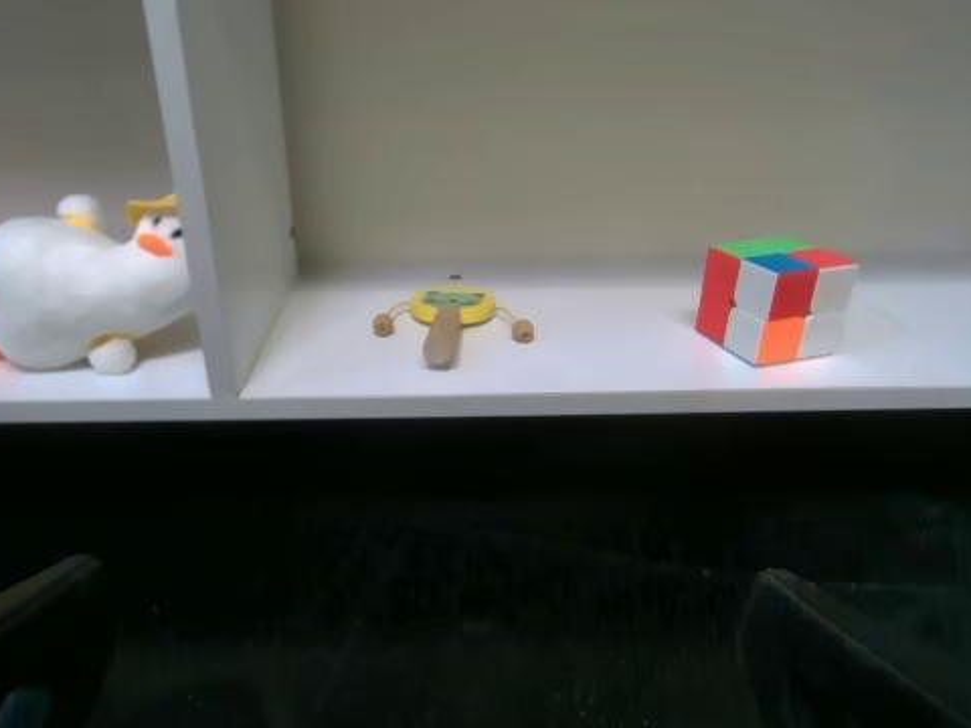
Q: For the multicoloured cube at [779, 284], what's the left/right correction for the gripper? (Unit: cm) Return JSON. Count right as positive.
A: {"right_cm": 15.7}
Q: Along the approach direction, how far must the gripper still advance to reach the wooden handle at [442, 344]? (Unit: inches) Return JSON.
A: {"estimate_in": 9.2}
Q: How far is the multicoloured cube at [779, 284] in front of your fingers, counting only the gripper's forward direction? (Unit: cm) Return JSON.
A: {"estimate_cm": 21.4}
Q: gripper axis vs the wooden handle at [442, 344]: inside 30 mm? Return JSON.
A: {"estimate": false}
